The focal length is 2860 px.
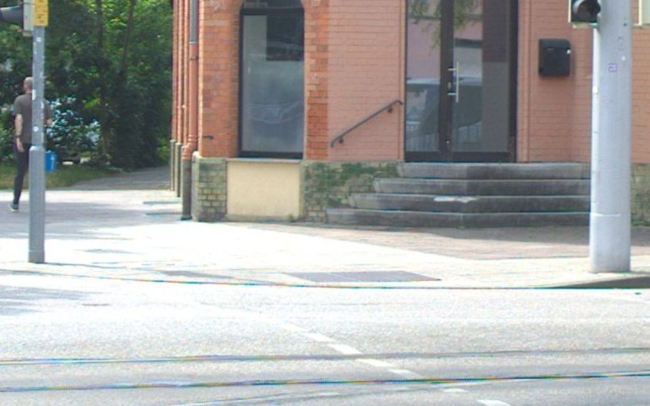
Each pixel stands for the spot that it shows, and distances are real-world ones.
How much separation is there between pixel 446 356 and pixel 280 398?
284 cm

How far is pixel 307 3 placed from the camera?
40320 mm

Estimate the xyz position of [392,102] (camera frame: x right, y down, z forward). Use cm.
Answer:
(82, -122, 3475)

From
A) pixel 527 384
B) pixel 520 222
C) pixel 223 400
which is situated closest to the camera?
pixel 223 400

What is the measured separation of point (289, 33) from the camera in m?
39.3

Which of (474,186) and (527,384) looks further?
(474,186)

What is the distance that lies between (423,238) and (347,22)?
3542 millimetres

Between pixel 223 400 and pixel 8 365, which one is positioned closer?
pixel 223 400

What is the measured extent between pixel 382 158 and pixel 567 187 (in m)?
2.24

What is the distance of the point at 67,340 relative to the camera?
17607mm

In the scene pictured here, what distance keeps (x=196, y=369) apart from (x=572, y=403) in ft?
8.39

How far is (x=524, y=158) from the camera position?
117 feet

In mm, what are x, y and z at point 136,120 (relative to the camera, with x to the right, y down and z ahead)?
(-4478, -1956, 67781)

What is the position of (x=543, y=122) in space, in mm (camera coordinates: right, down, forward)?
(2718, -992, 35623)

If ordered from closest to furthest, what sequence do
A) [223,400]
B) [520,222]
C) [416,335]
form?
[223,400] → [416,335] → [520,222]

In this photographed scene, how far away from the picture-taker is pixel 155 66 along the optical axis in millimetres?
68189

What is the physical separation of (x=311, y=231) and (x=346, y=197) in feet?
5.11

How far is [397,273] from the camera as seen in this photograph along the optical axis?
2699 cm

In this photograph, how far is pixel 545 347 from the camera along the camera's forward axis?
18.0 metres

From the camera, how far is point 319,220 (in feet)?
114

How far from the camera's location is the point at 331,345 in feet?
57.9

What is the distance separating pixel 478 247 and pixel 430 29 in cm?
507

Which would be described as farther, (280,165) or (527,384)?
(280,165)
